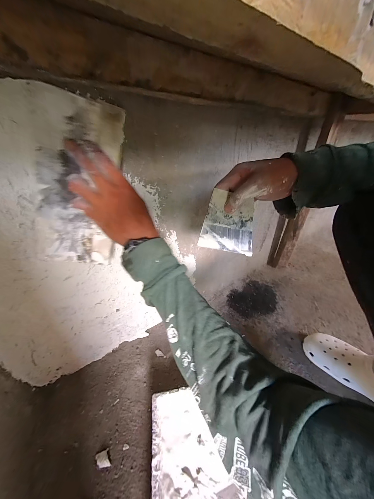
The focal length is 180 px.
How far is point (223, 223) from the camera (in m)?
0.307
